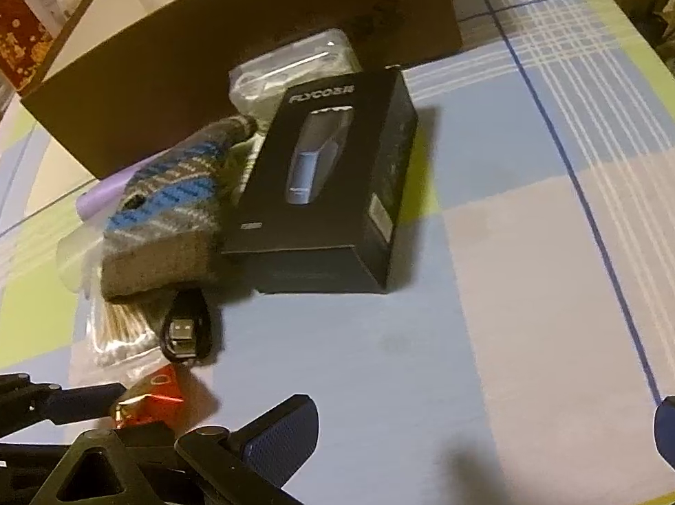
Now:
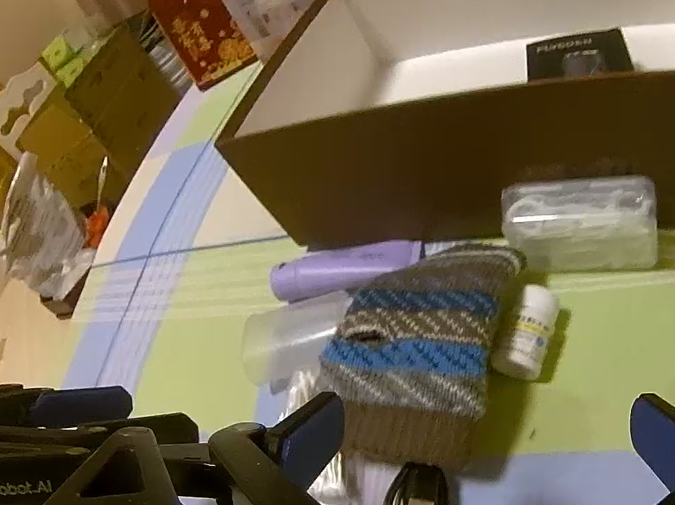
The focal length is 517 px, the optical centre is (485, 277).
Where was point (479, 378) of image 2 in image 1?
[209, 201]
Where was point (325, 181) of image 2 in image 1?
[103, 106]
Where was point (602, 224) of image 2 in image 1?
[306, 72]
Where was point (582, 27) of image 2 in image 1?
out of view
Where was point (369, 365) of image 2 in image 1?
[135, 222]
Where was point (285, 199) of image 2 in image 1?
[78, 135]
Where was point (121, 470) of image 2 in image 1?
on the gripper
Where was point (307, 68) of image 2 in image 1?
[93, 35]
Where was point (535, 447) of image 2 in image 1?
hidden
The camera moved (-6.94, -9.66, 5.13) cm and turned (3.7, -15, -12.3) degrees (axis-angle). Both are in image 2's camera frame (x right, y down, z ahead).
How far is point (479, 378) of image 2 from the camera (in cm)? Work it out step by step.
Same point in image 1: (209, 201)
Lens distortion: too large to triangulate
Estimated depth: about 24.1 cm
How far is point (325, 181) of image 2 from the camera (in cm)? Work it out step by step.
Same point in image 1: (103, 106)
Lens distortion: too large to triangulate
Estimated depth: about 31.6 cm
